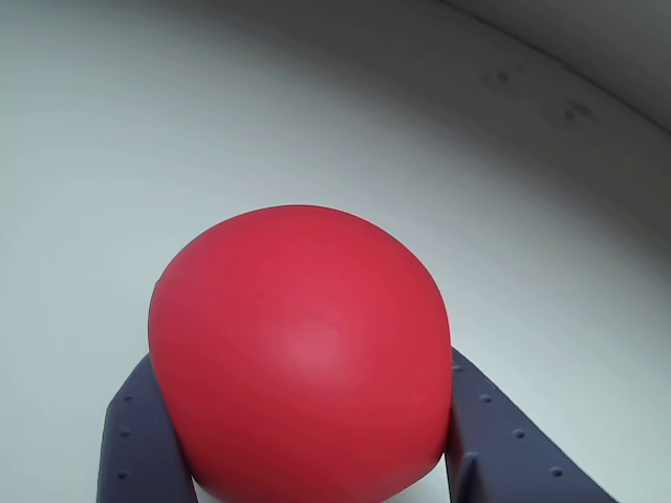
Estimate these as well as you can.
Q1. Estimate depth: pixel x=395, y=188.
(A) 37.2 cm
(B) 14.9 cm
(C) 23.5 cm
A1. (C)

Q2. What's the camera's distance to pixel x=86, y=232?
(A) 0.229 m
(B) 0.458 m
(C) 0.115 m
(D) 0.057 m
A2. (A)

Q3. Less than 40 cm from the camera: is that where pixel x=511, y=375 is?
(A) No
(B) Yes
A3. (B)

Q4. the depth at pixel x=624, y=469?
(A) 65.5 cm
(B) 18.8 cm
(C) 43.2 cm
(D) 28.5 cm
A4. (B)

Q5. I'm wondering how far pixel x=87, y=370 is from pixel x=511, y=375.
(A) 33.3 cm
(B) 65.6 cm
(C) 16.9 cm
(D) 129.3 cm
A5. (C)

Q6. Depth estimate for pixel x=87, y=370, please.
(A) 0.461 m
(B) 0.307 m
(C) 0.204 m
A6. (C)

